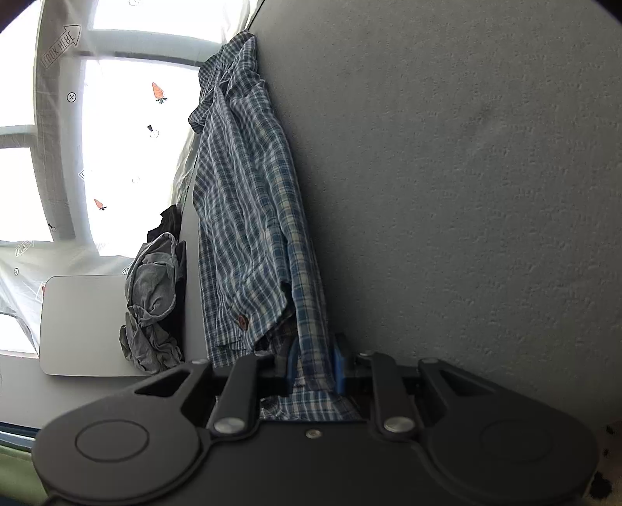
**Question:** How far back is the spot at pixel x=325, y=386 relative to the spot at pixel x=187, y=406, as seen by the camera?
**Answer:** 3 inches.

**Question:** Which of the spot at pixel x=155, y=364 and the spot at pixel x=266, y=44 is the camera farther from?
**Answer:** The spot at pixel x=155, y=364.

**Question:** Say the depth of the spot at pixel x=149, y=313.
**Answer:** 29 inches.

**Question:** depth from camera for the spot at pixel x=100, y=318
**Answer:** 33 inches.

**Question:** How far from the camera would you say the spot at pixel x=421, y=304 is?
**Answer:** 5 inches.

